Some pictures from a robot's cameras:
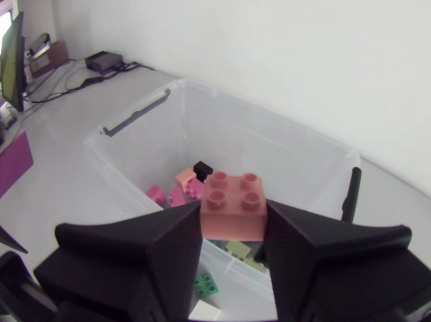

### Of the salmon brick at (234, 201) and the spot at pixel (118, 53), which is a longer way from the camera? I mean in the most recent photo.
spot at pixel (118, 53)

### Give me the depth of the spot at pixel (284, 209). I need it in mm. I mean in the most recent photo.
76

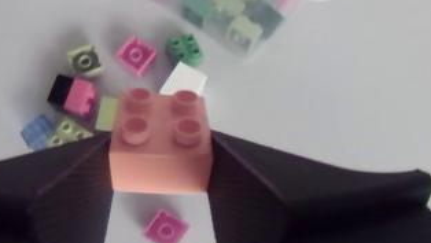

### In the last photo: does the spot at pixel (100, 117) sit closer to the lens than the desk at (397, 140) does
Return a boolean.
true

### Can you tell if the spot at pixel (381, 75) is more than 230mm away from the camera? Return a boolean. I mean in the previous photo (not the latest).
true

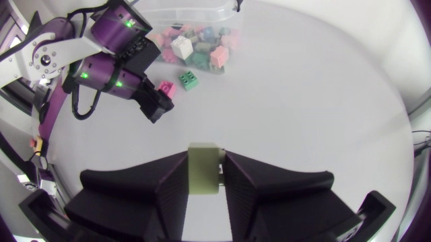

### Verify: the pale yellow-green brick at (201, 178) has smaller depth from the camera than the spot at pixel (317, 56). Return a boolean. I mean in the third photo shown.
true

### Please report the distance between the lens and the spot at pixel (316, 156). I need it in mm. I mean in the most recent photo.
230

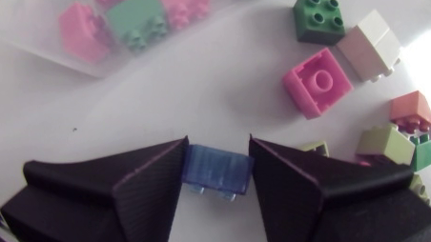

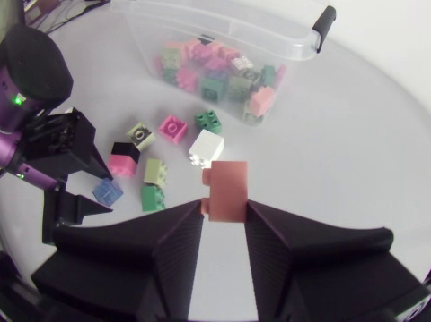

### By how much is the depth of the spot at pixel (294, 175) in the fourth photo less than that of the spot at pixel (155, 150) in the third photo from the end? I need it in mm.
227

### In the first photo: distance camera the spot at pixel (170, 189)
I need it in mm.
372

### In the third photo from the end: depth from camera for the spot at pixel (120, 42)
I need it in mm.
151

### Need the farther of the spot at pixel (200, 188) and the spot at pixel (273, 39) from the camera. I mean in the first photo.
spot at pixel (273, 39)

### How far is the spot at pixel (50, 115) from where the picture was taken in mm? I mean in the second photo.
296

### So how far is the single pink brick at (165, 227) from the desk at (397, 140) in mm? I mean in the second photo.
295

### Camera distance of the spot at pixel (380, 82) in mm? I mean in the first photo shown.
310

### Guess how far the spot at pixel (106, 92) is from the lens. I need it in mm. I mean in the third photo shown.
180

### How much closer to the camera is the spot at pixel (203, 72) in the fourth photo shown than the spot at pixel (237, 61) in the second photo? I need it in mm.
213

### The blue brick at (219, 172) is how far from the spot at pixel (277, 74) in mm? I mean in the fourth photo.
76

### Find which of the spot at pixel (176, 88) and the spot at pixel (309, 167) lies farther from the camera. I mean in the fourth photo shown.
spot at pixel (176, 88)

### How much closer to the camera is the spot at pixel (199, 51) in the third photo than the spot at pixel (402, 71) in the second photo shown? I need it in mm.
114

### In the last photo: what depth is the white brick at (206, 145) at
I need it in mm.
263

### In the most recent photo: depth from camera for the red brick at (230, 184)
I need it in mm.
104

